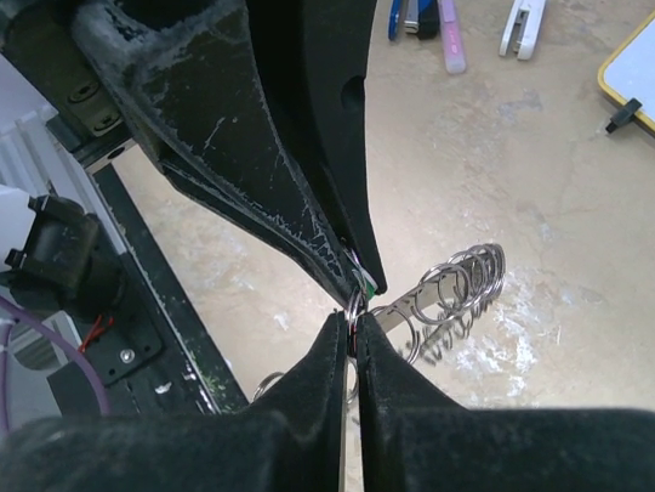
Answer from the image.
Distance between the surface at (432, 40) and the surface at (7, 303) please 55.5 centimeters
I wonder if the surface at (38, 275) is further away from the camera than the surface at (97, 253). no
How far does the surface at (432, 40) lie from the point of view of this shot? 62.4 centimeters
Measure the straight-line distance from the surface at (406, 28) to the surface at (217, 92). 61.3 centimeters
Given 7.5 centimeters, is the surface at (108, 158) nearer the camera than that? no
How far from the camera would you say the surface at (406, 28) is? 62.3 centimeters
